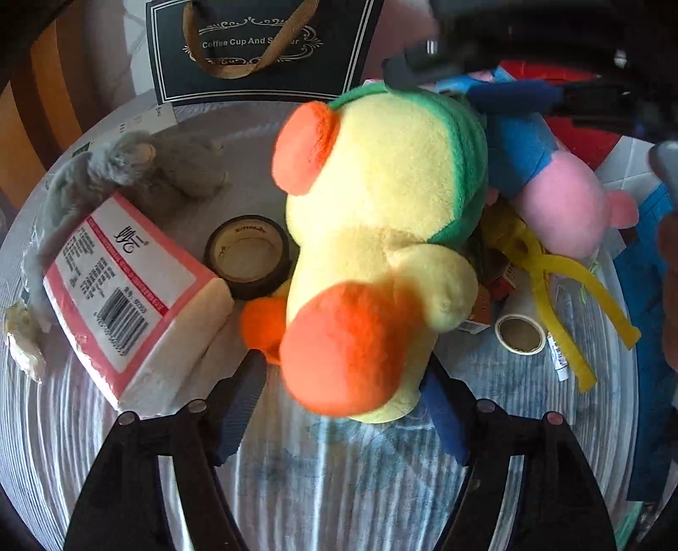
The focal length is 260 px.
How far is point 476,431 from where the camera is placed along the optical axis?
0.214ft

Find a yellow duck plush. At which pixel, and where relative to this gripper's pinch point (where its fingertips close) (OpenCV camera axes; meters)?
(382,237), offset (0.015, -0.051, -0.045)

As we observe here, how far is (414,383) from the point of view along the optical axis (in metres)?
0.095

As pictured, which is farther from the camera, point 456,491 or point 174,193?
point 174,193

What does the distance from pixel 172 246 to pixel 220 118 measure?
217 mm

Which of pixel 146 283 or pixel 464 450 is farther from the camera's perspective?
pixel 146 283

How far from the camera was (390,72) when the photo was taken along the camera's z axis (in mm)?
73

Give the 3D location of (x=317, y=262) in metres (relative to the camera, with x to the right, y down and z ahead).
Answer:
(-0.008, -0.008, 0.094)

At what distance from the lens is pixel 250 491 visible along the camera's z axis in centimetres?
10.7

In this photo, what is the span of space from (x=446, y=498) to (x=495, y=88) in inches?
9.91

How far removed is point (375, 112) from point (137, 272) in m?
0.126

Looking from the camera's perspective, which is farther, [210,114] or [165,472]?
[210,114]

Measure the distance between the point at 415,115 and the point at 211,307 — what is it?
0.119 metres

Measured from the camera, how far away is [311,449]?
0.412 feet

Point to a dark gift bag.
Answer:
[259, 47]

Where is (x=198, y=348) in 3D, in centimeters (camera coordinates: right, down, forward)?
(-7.4, 3.3, 12.1)

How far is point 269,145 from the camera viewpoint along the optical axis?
221 millimetres

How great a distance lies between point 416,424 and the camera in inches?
5.61

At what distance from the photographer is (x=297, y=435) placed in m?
0.127

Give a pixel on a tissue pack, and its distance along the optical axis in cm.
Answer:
(123, 297), 9.2 cm
